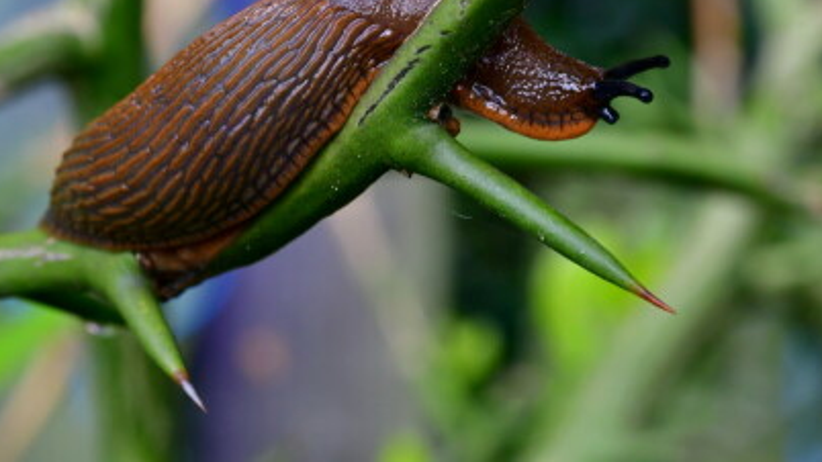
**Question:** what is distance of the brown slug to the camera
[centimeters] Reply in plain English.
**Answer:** The range from the camera to the brown slug is 20.2 centimetres.

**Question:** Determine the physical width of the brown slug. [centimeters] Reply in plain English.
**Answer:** For the brown slug, the width is 1.9 centimetres.

